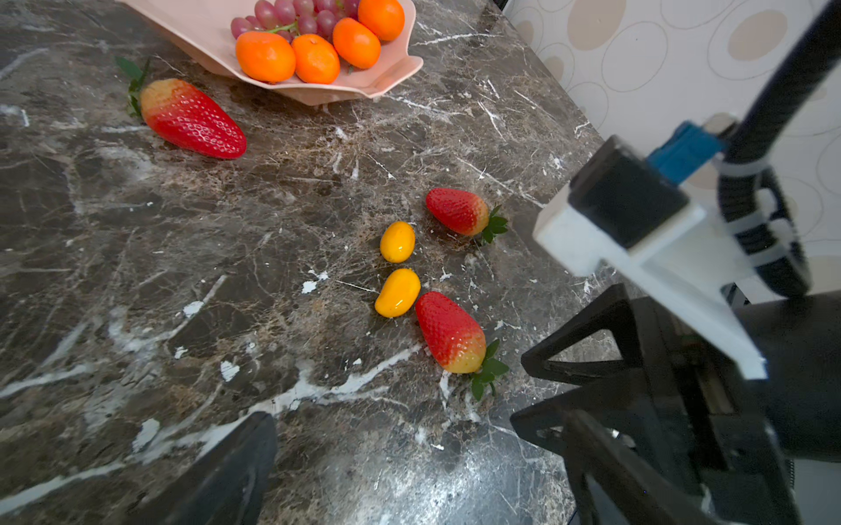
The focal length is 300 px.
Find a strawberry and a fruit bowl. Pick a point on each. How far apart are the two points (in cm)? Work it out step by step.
Strawberry: at (460, 208), depth ~ 26.0 cm
Fruit bowl: at (194, 22), depth ~ 24.0 cm
Difference across the image ~ 26.0 cm
Depth difference = 26.0 - 24.0 = 2.0 cm
Straight-line distance = sqrt(difference across the image**2 + depth difference**2) = sqrt(26.0**2 + 2.0**2) = 26.1 cm
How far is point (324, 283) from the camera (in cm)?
20.7
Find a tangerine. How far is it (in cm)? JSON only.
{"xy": [264, 50], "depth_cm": 22.8}
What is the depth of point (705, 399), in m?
0.108
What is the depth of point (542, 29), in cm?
65.6
